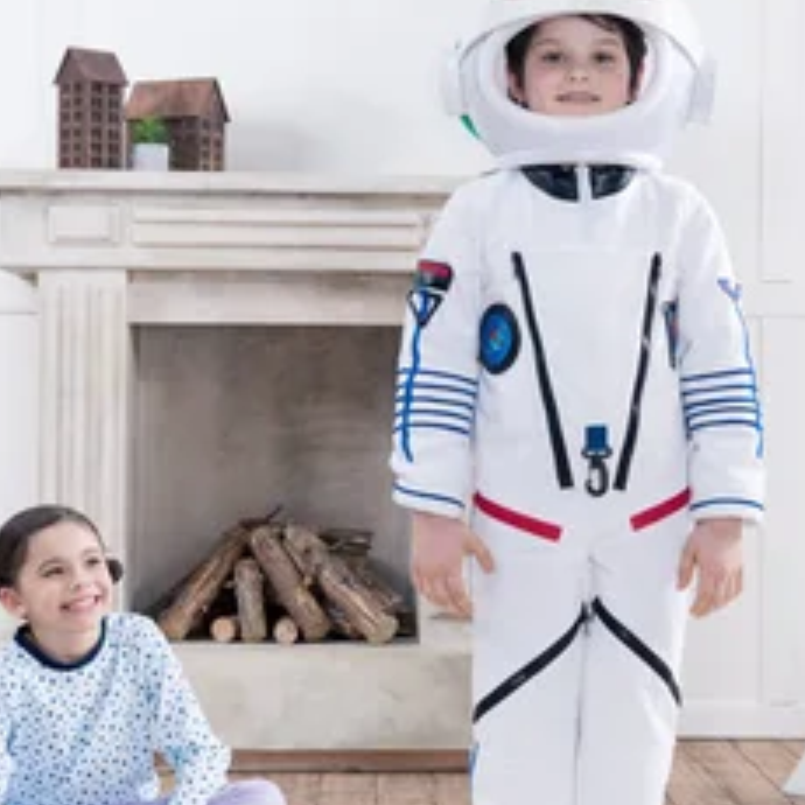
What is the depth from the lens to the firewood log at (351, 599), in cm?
435.2
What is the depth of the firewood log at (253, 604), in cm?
439.1
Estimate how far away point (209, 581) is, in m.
4.45
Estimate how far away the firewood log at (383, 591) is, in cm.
455.1
